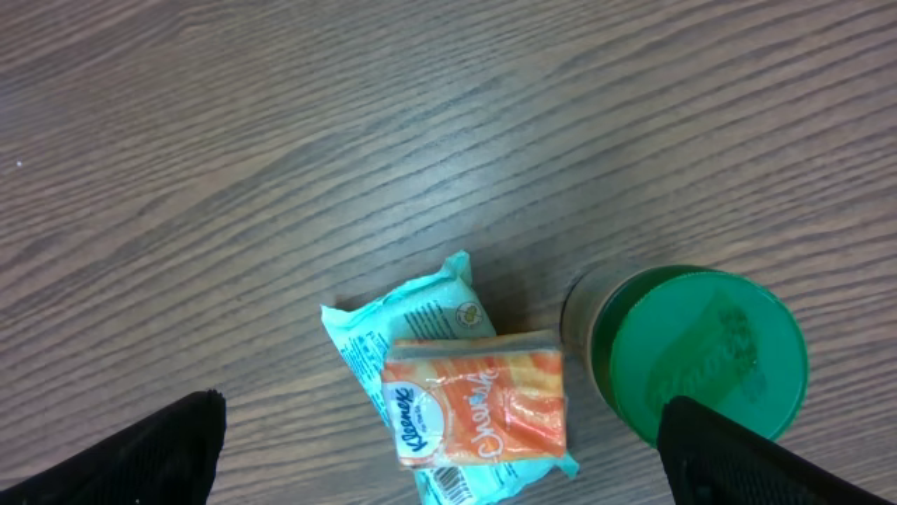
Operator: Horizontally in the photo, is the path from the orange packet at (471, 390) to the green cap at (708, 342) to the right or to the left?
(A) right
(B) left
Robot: (A)
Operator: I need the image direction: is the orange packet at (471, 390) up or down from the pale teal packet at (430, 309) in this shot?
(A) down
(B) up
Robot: (A)
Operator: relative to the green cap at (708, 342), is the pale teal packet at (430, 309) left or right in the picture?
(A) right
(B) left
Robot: (B)
